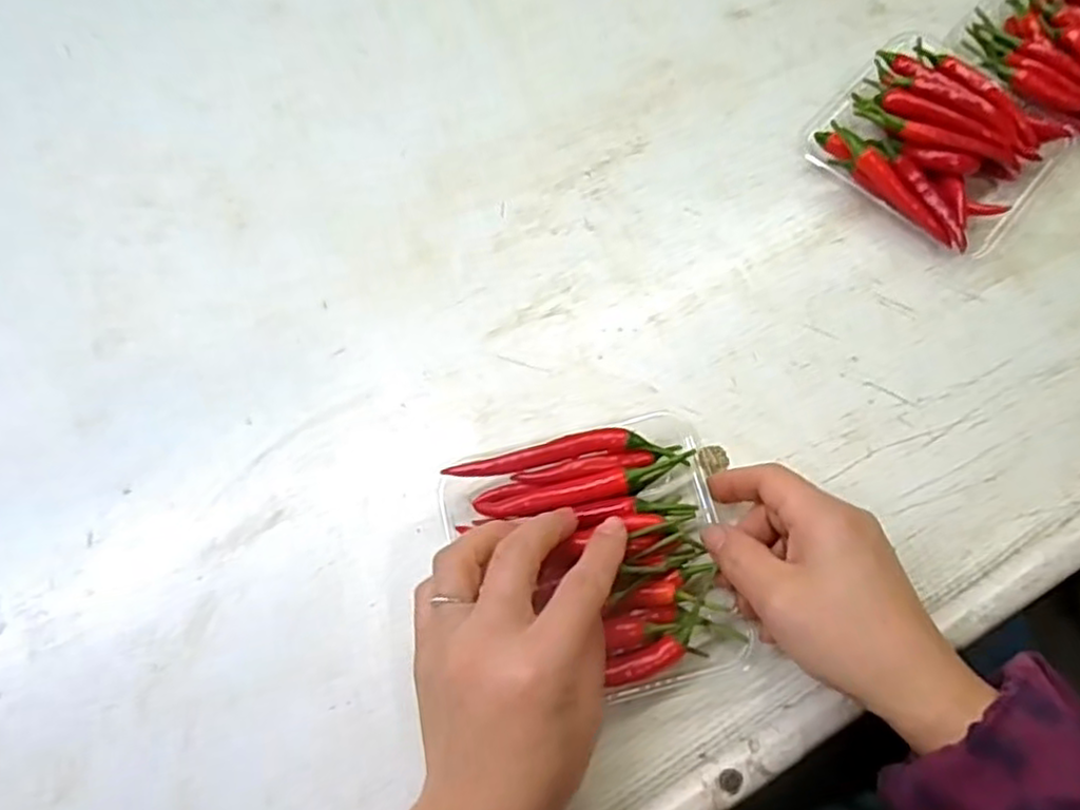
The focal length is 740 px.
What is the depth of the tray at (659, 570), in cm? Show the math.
Opposite edges: (446, 534), (728, 465)
Real span: about 13.7 cm
Apparent span = sqrt((728 - 446)^2 + (534 - 465)^2) = 290 px
Distance from the camera = focal length * real span / apparent span = 740 * 13.7 / 290 = 35.0 cm
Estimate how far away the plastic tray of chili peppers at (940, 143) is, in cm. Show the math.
Opposite edges: (852, 82), (1028, 196)
Real span: about 12.5 cm
Apparent span = sqrt((1028 - 852)^2 + (196 - 82)^2) = 210 px
Distance from the camera = focal length * real span / apparent span = 740 * 12.5 / 210 = 44.0 cm
